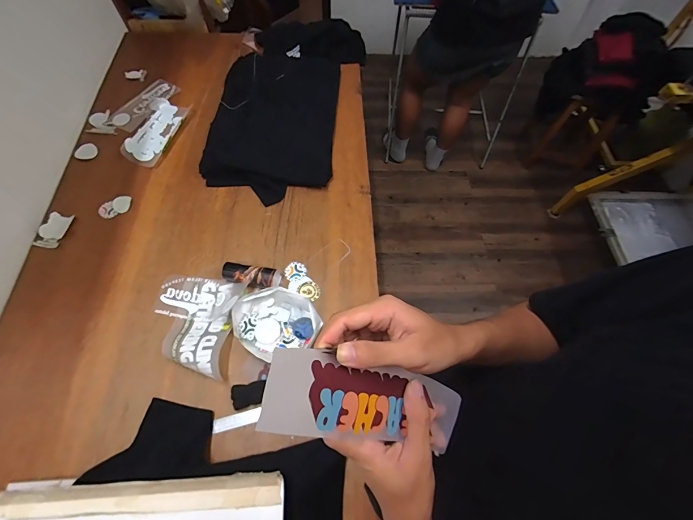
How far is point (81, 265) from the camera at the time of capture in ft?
2.745

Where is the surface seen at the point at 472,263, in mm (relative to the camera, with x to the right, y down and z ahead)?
(684, 17, 1785)

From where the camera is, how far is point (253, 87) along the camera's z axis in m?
1.124

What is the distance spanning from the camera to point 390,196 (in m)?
1.964

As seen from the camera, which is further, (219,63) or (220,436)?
(219,63)

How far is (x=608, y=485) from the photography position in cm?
36.6

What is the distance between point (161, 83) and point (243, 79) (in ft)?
0.979

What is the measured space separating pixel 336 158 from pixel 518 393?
811mm

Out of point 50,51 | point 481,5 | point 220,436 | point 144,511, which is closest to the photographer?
point 144,511

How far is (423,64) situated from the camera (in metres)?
1.664

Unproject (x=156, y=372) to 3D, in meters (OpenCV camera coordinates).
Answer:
(-0.424, 0.251, 0.734)

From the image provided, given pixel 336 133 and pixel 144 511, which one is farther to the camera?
pixel 336 133

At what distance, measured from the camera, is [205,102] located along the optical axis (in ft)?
3.633

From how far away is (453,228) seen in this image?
74.71 inches

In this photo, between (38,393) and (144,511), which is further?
(38,393)

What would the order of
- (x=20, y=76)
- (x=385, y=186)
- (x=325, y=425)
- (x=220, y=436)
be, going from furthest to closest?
1. (x=385, y=186)
2. (x=20, y=76)
3. (x=220, y=436)
4. (x=325, y=425)

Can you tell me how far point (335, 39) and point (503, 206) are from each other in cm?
135.0

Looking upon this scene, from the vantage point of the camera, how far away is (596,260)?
1773mm

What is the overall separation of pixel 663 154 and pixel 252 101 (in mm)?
1927

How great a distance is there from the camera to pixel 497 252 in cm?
183.6

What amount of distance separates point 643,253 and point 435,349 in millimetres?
1905

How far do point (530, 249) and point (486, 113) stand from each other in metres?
0.957

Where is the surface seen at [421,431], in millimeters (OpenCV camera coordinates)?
(64, 145, 279)
